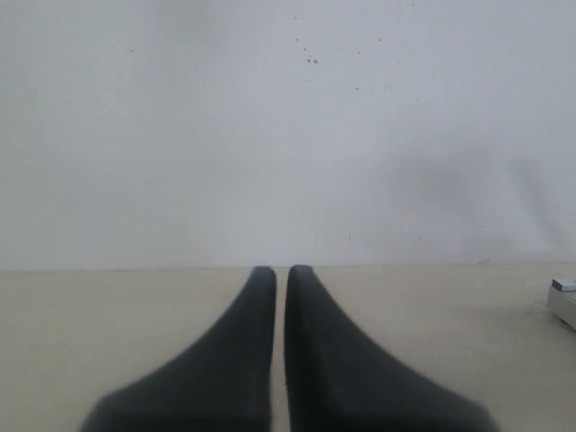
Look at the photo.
- How far back from the lens is the spot at (x=33, y=76), in cm?
= 65.6
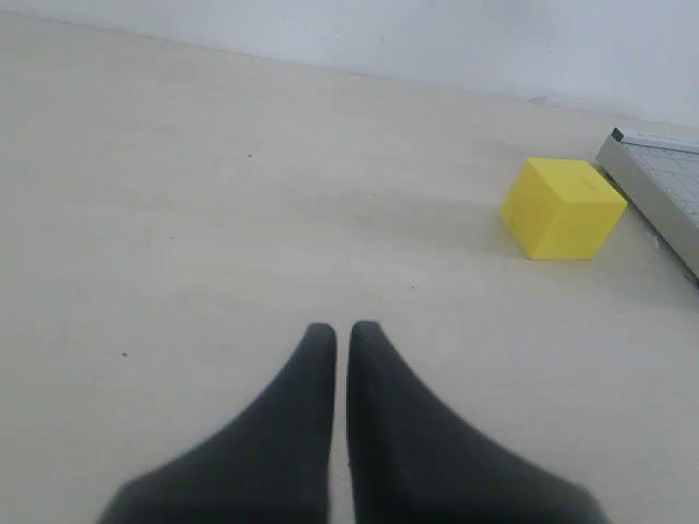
- How far back from the lens is the spot at (x=468, y=381), in cm?
= 32.7
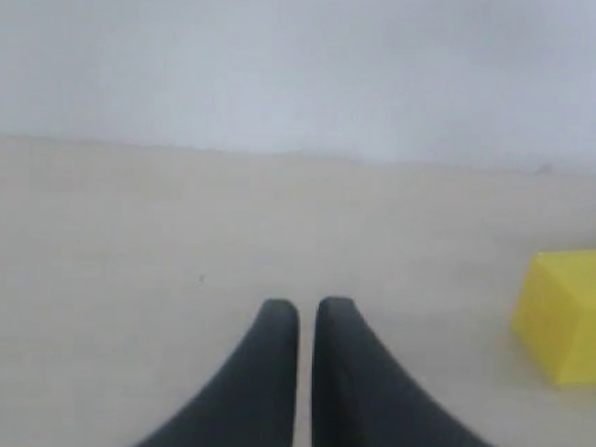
- How far back from the lens is the spot at (x=142, y=149), in cm?
= 70.1
